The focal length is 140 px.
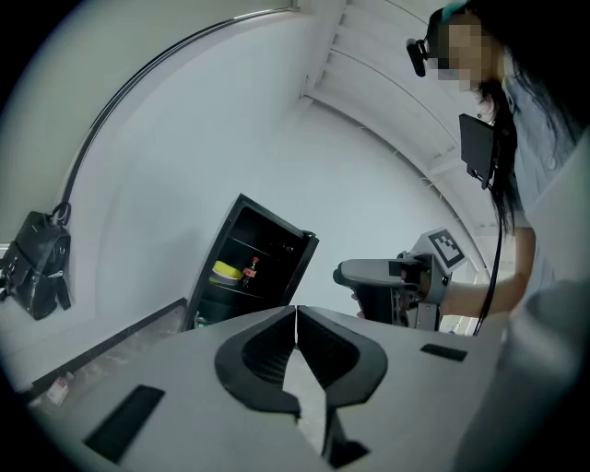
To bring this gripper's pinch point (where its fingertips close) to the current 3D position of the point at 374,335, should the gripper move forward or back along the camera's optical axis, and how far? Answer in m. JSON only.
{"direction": "back", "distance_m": 0.053}

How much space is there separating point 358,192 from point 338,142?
2.152ft

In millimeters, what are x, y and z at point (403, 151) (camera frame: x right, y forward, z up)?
(1455, 1435, 1145)

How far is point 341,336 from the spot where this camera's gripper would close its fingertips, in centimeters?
5.3

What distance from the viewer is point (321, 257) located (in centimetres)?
130.4

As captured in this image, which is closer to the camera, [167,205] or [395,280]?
[395,280]

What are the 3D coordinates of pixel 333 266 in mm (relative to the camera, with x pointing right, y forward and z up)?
(366, 1317, -303)

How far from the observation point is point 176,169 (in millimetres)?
494

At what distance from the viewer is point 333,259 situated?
1.323 metres

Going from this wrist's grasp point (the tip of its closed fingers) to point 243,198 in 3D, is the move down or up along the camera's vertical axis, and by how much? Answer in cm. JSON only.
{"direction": "up", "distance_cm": 19.7}

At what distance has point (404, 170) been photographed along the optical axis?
1.568m

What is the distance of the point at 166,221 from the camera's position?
57.7 cm

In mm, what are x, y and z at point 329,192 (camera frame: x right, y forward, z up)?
(345, 1362, 448)

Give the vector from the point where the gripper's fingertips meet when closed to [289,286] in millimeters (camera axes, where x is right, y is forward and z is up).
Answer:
(-39, 514, -181)

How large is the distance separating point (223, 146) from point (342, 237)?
4.106 feet

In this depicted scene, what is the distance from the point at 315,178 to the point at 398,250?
1.294m

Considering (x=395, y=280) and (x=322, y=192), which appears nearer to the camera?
(x=395, y=280)

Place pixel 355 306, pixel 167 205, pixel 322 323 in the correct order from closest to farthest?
pixel 322 323 → pixel 167 205 → pixel 355 306

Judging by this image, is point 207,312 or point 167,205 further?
point 207,312

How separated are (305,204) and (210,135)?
37.10 inches

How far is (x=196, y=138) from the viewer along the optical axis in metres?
0.505

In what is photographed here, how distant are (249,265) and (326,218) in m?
0.908

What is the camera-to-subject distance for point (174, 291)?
0.894 m

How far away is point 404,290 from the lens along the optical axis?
14.9 cm

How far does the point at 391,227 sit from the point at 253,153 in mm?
1686

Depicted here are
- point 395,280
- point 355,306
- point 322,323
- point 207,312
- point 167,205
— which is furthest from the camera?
point 355,306

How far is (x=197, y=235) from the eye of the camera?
3.142ft
